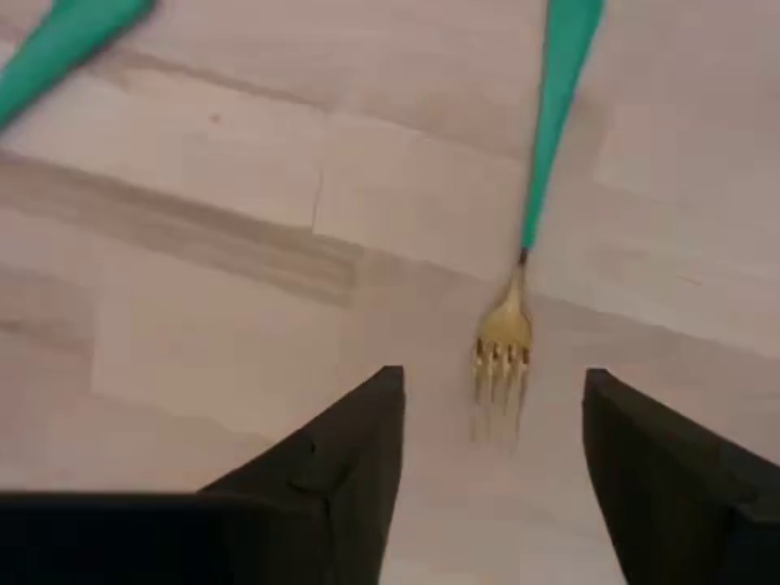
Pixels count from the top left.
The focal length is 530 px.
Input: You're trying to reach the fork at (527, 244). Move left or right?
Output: Right
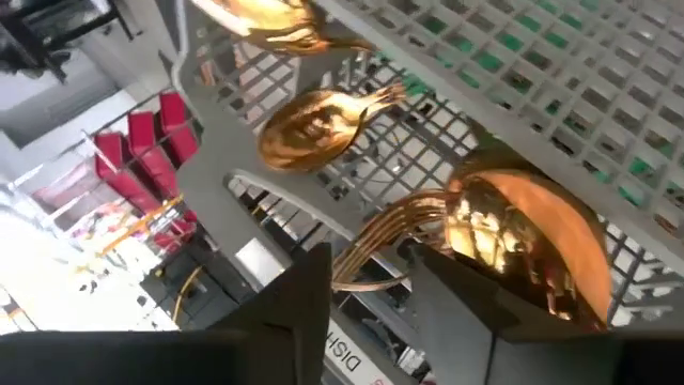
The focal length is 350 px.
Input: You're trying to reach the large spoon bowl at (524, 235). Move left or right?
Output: Right
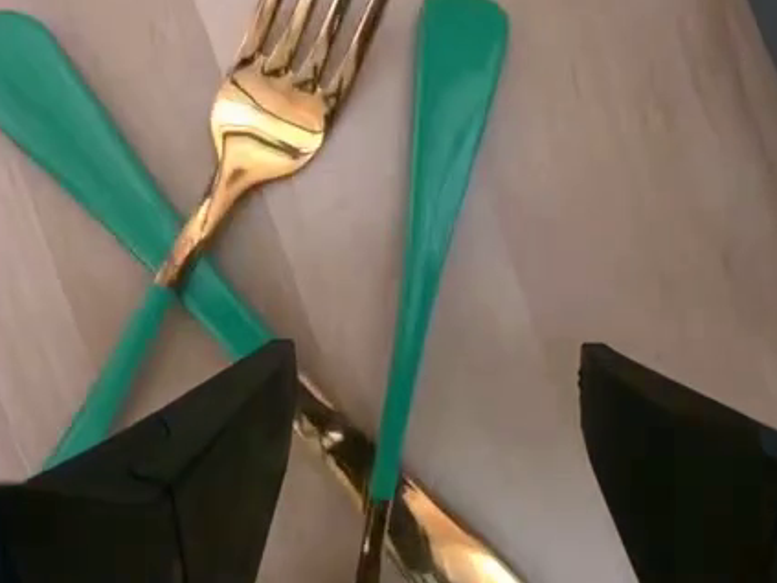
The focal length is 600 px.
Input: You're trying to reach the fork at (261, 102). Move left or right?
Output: Left
